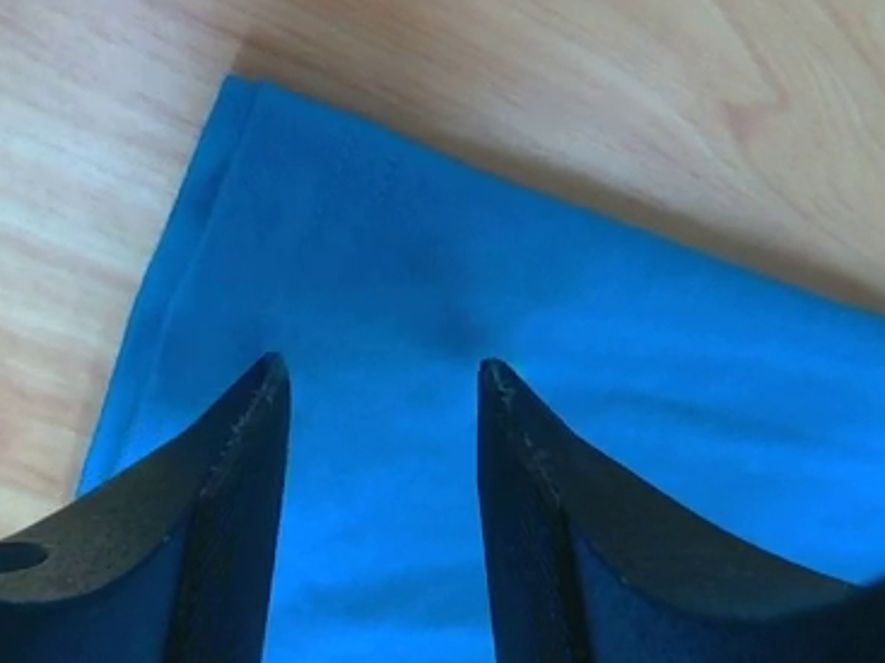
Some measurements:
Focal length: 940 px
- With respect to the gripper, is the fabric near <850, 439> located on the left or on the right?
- Right, that's it.
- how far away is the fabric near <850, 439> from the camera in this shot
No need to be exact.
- Estimated at 17 centimeters.
